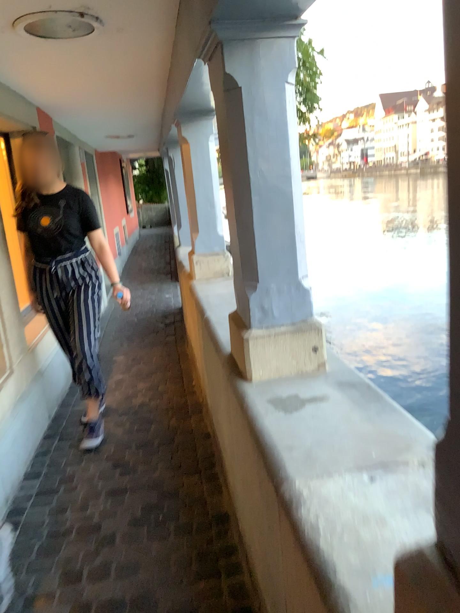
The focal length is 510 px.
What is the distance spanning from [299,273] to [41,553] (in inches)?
58.3

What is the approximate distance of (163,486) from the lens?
95.4 inches

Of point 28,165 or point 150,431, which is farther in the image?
point 150,431

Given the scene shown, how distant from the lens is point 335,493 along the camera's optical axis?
1098 millimetres

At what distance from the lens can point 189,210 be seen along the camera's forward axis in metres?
3.68

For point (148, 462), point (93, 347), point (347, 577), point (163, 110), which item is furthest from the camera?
point (163, 110)

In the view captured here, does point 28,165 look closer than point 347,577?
No

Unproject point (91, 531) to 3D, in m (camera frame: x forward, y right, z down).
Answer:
(2.12, -0.57, 0.96)

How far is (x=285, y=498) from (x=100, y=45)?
2.37 m

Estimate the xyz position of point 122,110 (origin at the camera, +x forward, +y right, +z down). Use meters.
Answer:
(4.23, -0.88, -1.57)

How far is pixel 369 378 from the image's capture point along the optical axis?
1.68 m

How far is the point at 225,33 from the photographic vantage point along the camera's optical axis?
151 cm

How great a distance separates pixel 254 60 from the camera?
5.03 ft

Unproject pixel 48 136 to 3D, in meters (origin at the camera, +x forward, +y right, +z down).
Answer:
(2.80, -0.99, -0.89)

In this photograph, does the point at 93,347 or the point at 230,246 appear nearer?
the point at 230,246

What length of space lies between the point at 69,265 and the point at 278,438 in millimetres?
1890

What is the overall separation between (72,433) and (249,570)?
1.59m

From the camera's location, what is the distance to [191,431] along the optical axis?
297cm

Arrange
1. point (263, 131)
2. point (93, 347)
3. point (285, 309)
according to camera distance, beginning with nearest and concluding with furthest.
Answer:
point (263, 131)
point (285, 309)
point (93, 347)

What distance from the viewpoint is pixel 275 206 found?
163 centimetres

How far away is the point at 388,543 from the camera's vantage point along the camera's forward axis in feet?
3.08

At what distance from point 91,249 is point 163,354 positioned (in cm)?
163

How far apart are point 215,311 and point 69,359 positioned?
3.25ft
